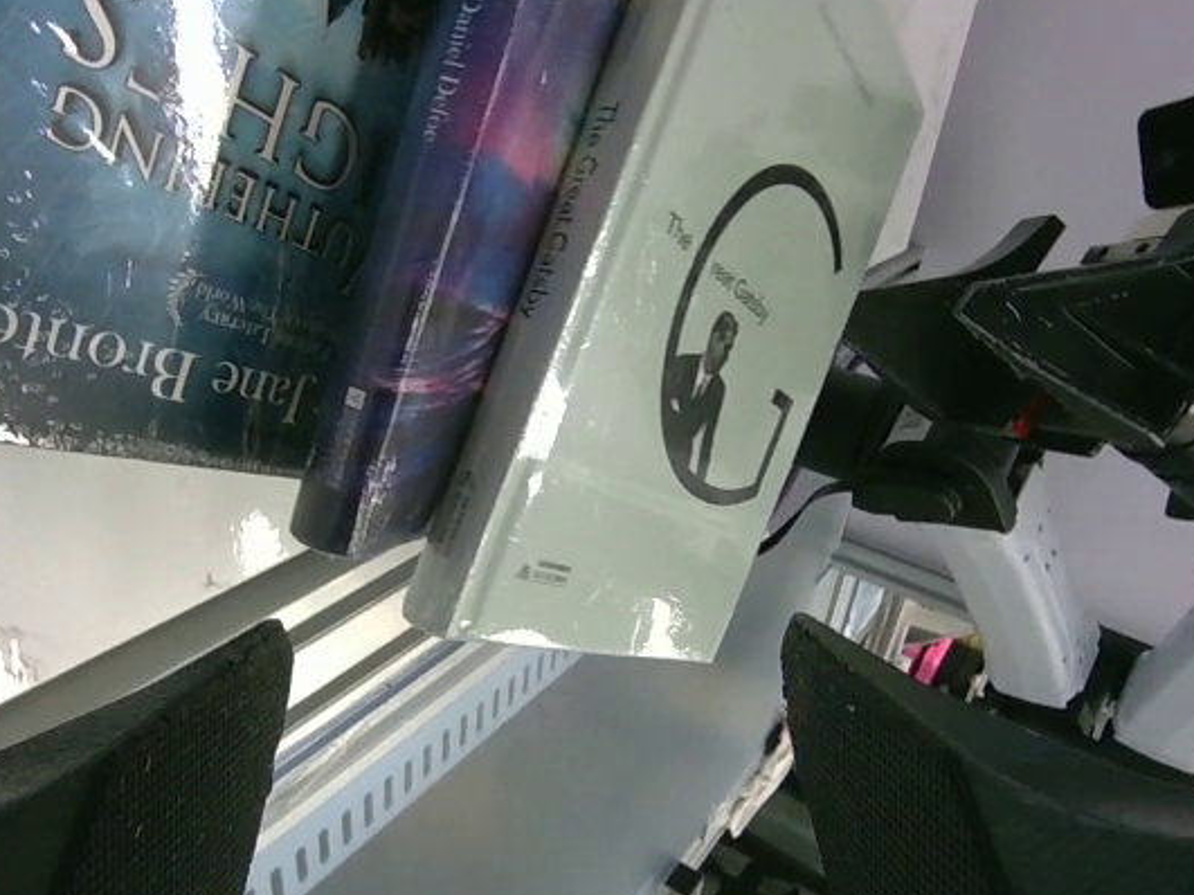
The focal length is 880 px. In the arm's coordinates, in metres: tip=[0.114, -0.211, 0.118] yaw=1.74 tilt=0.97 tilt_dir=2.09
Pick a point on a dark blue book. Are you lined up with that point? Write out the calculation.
Dark blue book: at (522, 39)
Going straight down, the gripper lands at: (206, 470)
Error right in the image ~ 0.064 m
Error up in the image ~ 0.081 m
Image right, in the arm's axes = (cos(yaw), sin(yaw)) = (cos(1.74), sin(1.74)) = (-0.168, 0.986)
Image up, in the arm's axes = (-sin(yaw), cos(yaw)) = (-0.986, -0.168)
Move = error right * image right + error up * image up = 0.064 * (-0.168, 0.986) + 0.081 * (-0.986, -0.168) = (-0.091, 0.049) m
Goal = tip + move = (0.114, -0.211) + (-0.091, 0.049) = (0.023, -0.162) m
Distance to move = sqrt((-0.091)**2 + 0.049**2) = 0.103 m
Lined up (within 0.02 m)? 0.103 >= 0.02, so no
